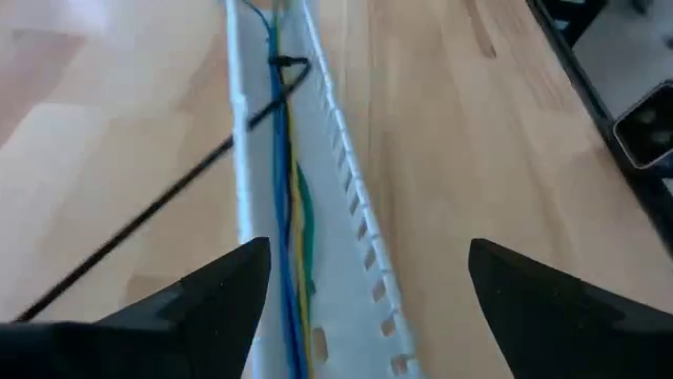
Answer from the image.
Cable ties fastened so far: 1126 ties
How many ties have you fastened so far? I have fastened 1126 ties so far.
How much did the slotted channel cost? I can't tell its price from a photo.
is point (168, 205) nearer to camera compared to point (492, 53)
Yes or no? yes
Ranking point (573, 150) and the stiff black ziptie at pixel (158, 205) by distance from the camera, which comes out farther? point (573, 150)
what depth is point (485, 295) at around 95 mm
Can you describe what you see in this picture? A white slotted channel with coloured wires running along it lies on a wooden surface, with a black ziptie around the wires and two dark gripper fingers at the bottom.
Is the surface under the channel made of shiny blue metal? No, it looks like wood.
